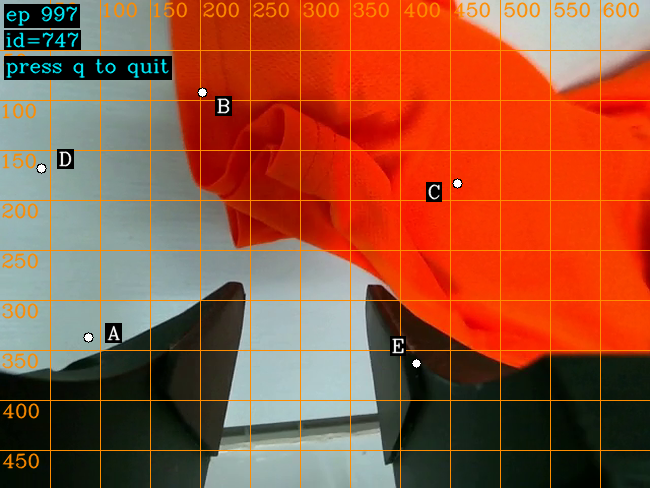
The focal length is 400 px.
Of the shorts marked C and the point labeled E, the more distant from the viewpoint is the shorts marked C.
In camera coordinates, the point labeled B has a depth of 15.2 cm.
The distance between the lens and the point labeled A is 23.3 cm.
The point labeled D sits 16.3 cm from the camera.
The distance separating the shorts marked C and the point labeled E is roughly 13.7 cm.
